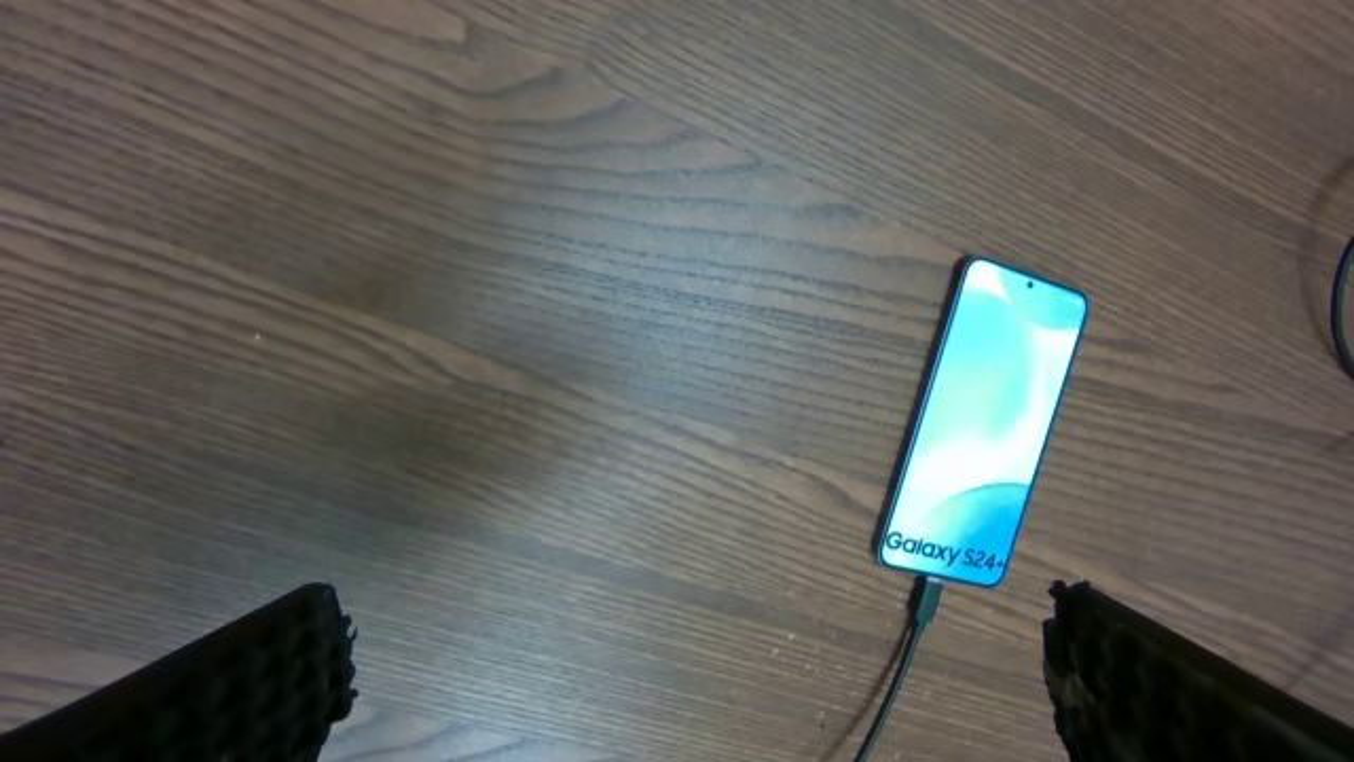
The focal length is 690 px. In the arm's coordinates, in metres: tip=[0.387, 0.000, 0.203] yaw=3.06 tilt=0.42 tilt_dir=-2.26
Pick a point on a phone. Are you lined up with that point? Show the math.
Phone: at (1012, 327)
Where the gripper would land: (555, 406)
Error right in the image ≈ 0.220 m
Error up in the image ≈ 0.035 m
Image right, in the arm's axes = (cos(yaw), sin(yaw)) = (cos(3.06), sin(3.06)) = (-0.997, 0.082)
Image up, in the arm's axes = (-sin(yaw), cos(yaw)) = (-0.082, -0.997)
Move = error right * image right + error up * image up = 0.220 * (-0.997, 0.082) + 0.035 * (-0.082, -0.997) = (-0.222, -0.017) m
New position = tip + move = (0.387, 0.000) + (-0.222, -0.017) = (0.165, -0.017) m
Distance to move = sqrt((-0.222)^2 + (-0.017)^2) = 0.223 m
Lined up (within 0.02 m)? 0.223 >= 0.02, so no
